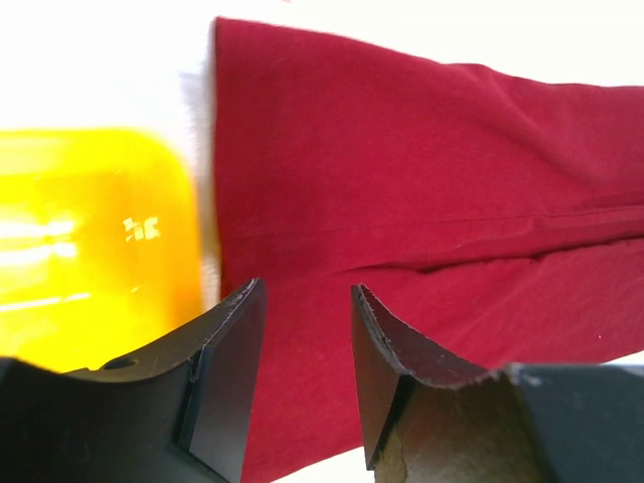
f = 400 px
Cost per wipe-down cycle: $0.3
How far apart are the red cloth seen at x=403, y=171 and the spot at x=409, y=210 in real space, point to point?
approx 0.022 m

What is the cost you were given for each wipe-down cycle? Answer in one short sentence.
Each wipe-down cycle costs $0.3.

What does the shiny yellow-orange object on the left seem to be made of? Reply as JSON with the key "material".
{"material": "plastic"}

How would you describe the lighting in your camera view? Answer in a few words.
Bright, with a washed-out background

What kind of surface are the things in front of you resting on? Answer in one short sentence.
They are resting on a plain white surface.

